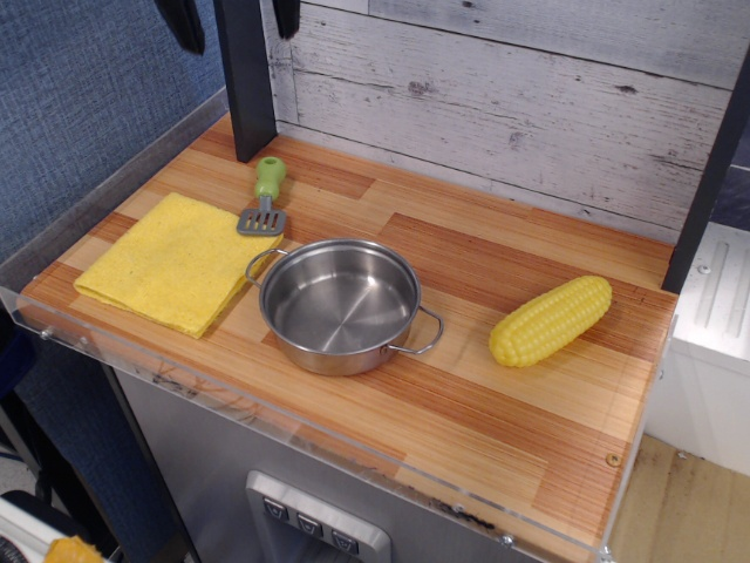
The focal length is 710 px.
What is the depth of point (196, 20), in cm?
41.4
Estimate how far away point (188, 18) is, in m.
0.390
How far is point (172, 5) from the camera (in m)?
0.382
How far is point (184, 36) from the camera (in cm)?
39.9
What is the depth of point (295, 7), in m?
0.396
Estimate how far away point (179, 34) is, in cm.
39.7
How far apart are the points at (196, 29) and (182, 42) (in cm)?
1.3
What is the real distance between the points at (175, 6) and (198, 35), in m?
0.032
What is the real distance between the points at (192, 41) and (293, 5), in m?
0.061
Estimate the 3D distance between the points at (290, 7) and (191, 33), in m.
0.057
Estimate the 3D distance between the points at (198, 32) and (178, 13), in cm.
2.9
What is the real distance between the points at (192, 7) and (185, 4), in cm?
2.2
